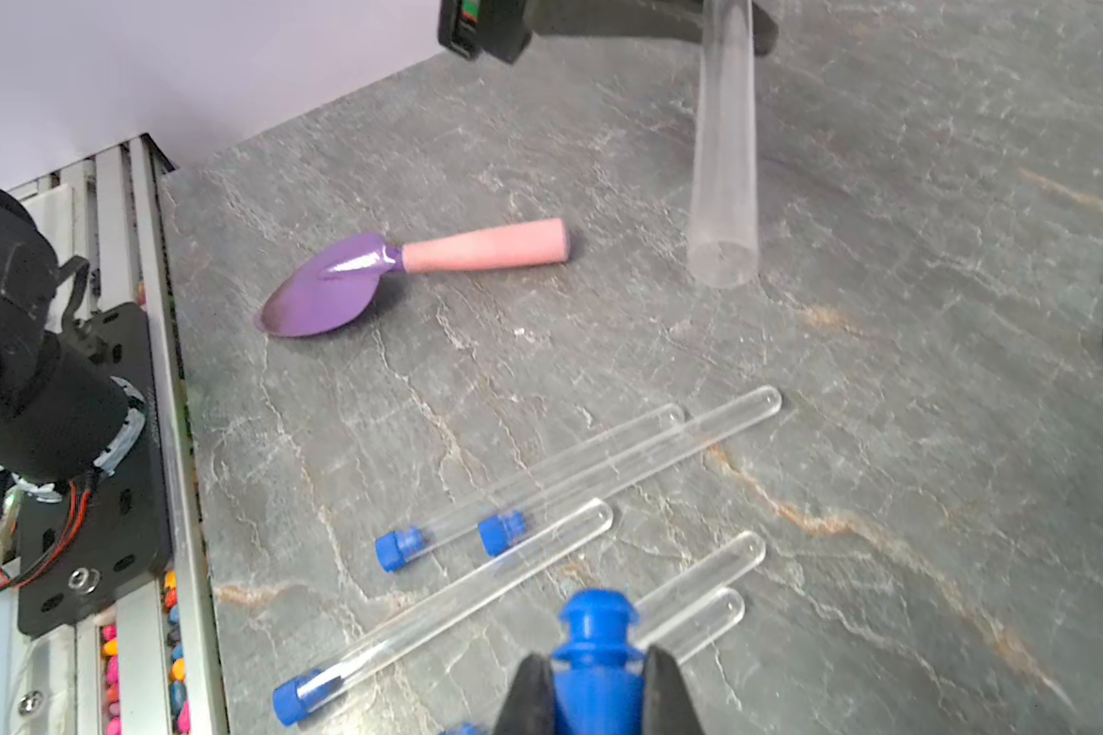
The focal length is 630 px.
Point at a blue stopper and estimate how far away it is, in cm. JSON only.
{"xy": [596, 688], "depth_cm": 8.7}
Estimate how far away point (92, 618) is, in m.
0.31
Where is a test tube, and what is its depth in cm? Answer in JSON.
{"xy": [572, 531], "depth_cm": 29.8}
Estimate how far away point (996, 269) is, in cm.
35.3
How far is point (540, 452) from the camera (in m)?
0.33
